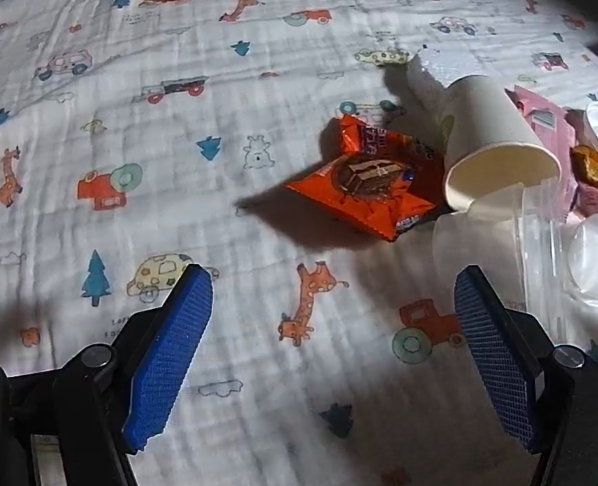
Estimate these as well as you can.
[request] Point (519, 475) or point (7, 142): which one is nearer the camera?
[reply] Point (519, 475).
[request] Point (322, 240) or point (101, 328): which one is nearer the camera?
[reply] Point (101, 328).
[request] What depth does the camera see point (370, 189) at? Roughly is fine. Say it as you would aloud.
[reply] Twenty-three centimetres.
